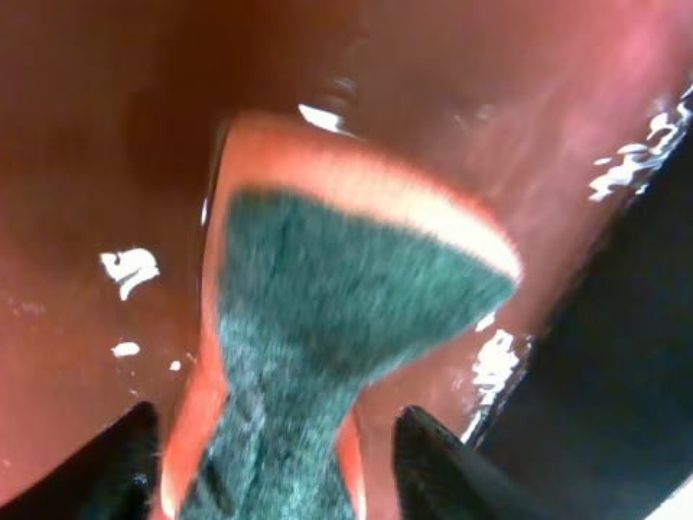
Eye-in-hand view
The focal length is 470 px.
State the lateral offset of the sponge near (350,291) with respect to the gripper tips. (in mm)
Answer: Right by 12 mm.
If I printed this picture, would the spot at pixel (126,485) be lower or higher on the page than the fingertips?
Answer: Lower.
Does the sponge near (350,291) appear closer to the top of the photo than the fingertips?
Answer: Yes.
